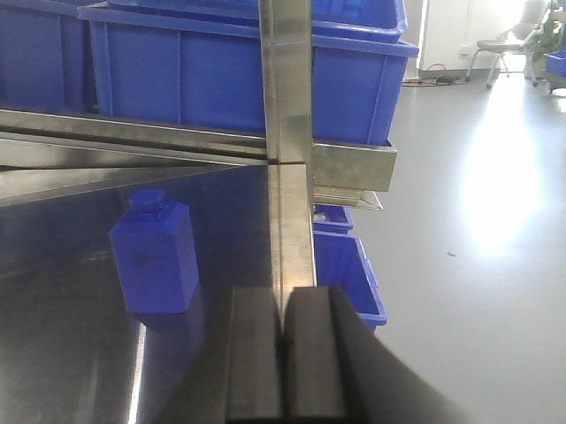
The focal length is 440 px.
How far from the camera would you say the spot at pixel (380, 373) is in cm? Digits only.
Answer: 7.8
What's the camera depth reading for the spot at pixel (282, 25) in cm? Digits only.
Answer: 52.6
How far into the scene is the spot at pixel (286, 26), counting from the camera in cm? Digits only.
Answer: 52.7
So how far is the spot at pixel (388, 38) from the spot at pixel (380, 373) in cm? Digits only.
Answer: 59.4
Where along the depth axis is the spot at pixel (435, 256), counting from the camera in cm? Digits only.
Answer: 173.6
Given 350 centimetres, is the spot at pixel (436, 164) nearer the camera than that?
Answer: Yes
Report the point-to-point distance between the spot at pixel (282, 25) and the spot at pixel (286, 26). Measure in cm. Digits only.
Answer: 0.5
